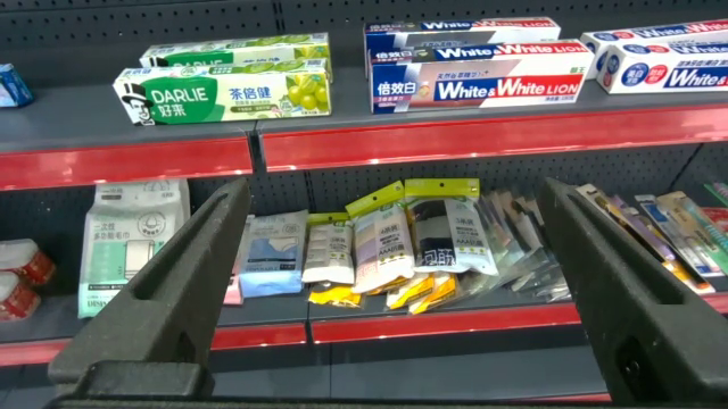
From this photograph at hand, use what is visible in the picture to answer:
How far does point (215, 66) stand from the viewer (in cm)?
38.3

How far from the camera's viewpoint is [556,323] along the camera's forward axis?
0.696 meters

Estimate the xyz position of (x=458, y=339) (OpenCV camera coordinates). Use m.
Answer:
(0.265, 0.368, 1.023)

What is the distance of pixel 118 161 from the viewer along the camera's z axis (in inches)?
15.33

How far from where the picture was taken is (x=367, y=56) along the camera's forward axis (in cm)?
43.1

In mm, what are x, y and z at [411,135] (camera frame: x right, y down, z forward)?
(51, -72, 388)

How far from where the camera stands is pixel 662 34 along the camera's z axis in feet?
1.434

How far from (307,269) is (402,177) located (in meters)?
0.282

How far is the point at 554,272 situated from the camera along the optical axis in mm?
693

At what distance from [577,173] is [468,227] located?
0.362m

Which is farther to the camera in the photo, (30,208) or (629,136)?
(30,208)

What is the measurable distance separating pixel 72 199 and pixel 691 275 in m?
1.316

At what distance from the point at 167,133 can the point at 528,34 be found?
41.4 cm

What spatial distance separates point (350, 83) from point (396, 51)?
0.306 feet

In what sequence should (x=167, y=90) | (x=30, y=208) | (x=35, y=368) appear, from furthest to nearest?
(x=35, y=368) > (x=30, y=208) > (x=167, y=90)

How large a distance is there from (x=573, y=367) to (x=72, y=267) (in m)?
1.219

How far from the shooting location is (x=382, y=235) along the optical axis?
2.378 feet

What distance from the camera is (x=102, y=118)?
0.418m

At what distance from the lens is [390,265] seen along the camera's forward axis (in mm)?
671

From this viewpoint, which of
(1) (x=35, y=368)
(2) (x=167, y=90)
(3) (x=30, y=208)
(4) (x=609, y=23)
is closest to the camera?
(2) (x=167, y=90)

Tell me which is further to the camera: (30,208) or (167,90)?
(30,208)

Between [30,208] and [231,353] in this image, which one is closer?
[30,208]

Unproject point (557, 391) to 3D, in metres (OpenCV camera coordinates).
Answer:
(0.482, 0.460, 0.915)
